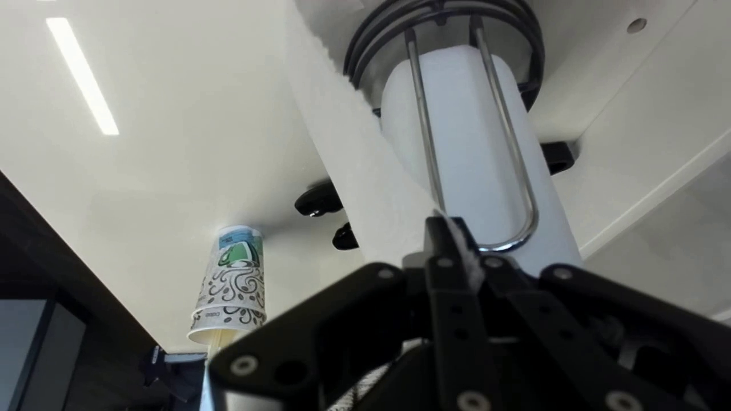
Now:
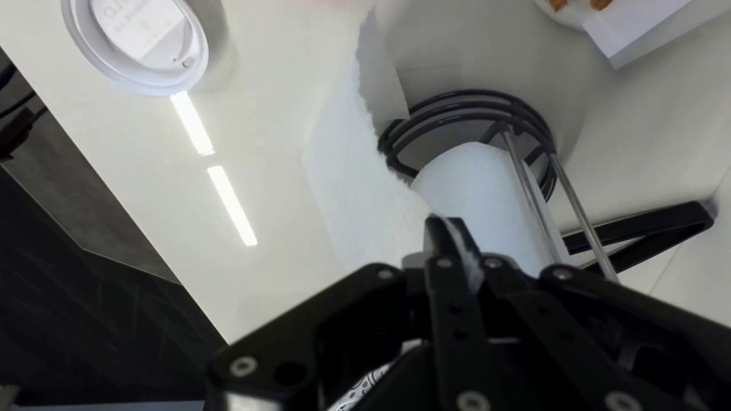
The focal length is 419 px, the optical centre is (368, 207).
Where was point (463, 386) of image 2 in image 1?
on the gripper
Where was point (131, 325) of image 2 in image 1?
out of view
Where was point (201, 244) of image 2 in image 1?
[40, 122]
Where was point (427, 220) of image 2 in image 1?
on the gripper
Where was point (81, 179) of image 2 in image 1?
out of view
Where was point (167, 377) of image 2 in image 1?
[6, 281]
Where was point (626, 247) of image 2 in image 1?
hidden
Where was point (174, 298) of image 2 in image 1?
[14, 194]
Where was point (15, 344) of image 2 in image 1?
out of view
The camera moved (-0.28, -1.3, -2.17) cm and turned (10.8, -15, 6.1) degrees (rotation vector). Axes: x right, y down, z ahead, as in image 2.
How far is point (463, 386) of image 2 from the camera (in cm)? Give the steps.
Same point in image 1: it moves with the camera, so can't triangulate
Depth by eye ≈ 7.2 cm
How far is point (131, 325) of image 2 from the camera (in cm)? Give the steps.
Same point in image 1: out of view, so can't triangulate
Depth by eye ≈ 235.3 cm
